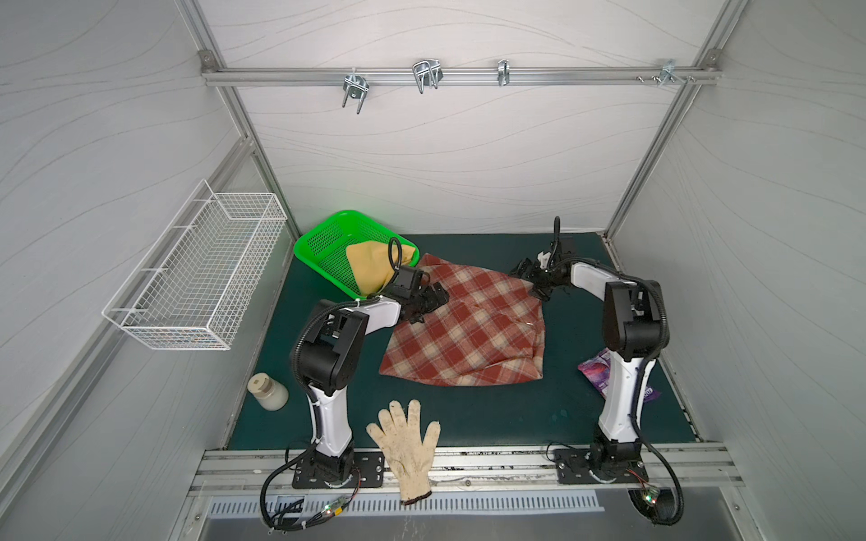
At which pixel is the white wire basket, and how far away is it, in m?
(192, 287), 0.696 m
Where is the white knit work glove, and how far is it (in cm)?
(409, 453), 76.8 cm
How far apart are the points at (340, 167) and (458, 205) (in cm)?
41.0
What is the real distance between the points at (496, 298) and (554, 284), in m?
0.20
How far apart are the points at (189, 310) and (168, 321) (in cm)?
3.7
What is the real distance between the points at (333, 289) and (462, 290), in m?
0.40
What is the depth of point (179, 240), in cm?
67.2
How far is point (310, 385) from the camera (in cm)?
54.5
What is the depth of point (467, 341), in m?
0.95
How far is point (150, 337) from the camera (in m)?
0.57
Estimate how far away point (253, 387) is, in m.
0.76
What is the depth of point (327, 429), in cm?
59.1
